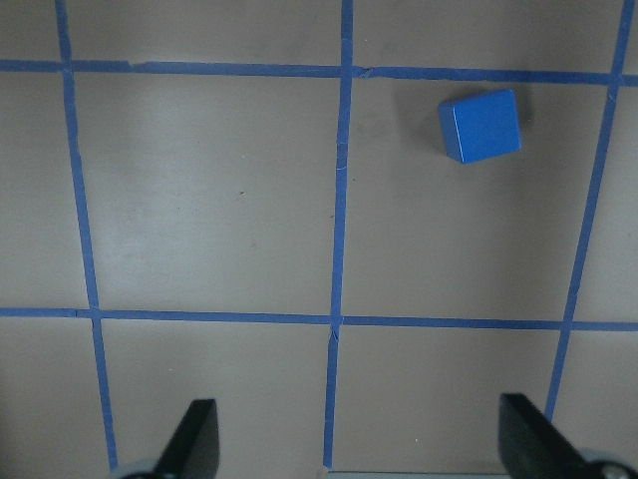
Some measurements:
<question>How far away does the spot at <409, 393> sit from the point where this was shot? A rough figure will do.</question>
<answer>20 inches</answer>
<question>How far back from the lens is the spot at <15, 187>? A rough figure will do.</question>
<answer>17 inches</answer>
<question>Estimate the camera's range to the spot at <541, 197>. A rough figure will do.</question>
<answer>17 inches</answer>
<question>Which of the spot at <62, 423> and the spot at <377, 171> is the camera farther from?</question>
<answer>the spot at <62, 423></answer>
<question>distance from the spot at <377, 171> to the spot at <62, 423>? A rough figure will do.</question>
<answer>17 inches</answer>
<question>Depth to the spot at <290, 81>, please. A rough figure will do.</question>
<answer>16 inches</answer>
